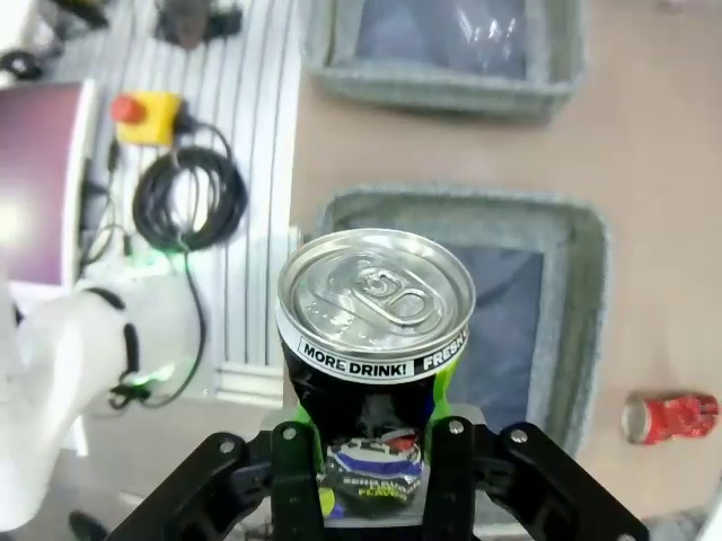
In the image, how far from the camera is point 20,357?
0.833ft

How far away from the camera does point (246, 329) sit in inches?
20.75

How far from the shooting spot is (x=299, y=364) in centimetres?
10.4

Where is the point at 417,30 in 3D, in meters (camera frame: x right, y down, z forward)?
(0.053, -0.236, 0.338)

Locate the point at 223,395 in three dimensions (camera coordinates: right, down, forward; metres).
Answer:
(-0.193, 0.162, 0.537)

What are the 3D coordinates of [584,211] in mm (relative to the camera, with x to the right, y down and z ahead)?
(164, -50, 268)

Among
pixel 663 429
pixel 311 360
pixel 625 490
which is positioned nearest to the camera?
pixel 311 360

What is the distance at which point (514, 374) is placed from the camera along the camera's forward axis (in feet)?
1.173

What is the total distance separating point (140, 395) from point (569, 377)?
0.574 metres

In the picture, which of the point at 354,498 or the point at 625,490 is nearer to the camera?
the point at 354,498

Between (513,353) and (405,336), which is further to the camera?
(513,353)

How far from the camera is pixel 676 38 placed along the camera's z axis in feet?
1.017

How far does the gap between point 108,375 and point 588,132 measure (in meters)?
0.525

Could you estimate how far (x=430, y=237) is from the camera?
0.349 metres

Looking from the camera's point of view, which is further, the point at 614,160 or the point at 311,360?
the point at 614,160

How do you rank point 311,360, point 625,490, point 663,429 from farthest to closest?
point 625,490 → point 663,429 → point 311,360

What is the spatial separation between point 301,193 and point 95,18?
0.402 m

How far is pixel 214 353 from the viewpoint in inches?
20.76

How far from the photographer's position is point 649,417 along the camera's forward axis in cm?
31.8

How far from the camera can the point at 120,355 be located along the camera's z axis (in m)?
0.358

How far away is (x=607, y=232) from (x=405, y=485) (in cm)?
23.8

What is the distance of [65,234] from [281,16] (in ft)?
1.464

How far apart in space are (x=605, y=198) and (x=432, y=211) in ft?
0.573
